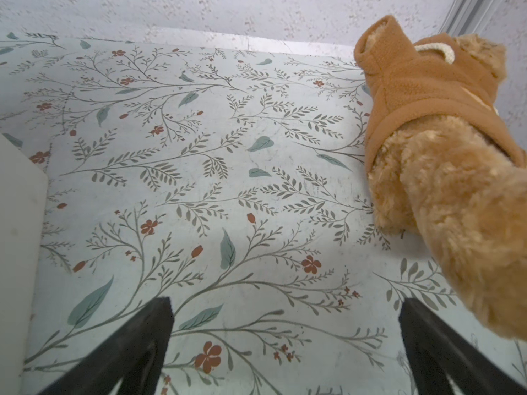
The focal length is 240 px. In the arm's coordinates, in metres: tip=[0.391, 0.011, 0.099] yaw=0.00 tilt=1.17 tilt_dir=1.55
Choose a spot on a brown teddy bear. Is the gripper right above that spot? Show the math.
Brown teddy bear: at (526, 239)
Where the gripper would land: (279, 346)
Gap right in the image ≈ 0.086 m
Gap up in the image ≈ 0.018 m
Image right, in the arm's axes = (cos(yaw), sin(yaw)) = (cos(0.00), sin(0.00)) = (1.000, 0.000)
Image up, in the arm's axes = (-sin(yaw), cos(yaw)) = (0.000, 1.000)
Move = gap right * image right + gap up * image up = 0.086 * (1.000, 0.000) + 0.018 * (0.000, 1.000) = (0.086, 0.018) m
Goal = tip + move = (0.391, 0.011) + (0.086, 0.018) = (0.477, 0.029) m
Length of the move = sqrt(0.086^2 + 0.018^2) = 0.088 m
Lined up (within 0.02 m)? 0.088 >= 0.02, so no
